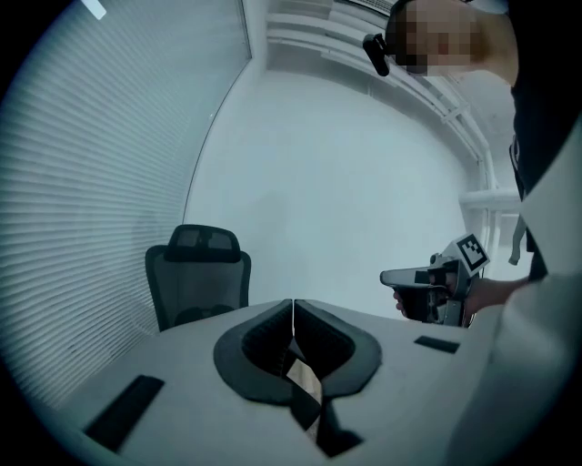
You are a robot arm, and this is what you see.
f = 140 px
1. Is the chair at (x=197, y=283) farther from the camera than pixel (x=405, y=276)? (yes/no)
Yes
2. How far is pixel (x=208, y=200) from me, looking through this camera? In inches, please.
Approx. 30 inches
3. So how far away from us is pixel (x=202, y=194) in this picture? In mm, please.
Approx. 739 millimetres
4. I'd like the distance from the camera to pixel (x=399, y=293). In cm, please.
Approx. 19 centimetres
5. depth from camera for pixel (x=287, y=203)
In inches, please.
Approx. 36 inches
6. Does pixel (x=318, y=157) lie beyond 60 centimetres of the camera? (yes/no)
Yes
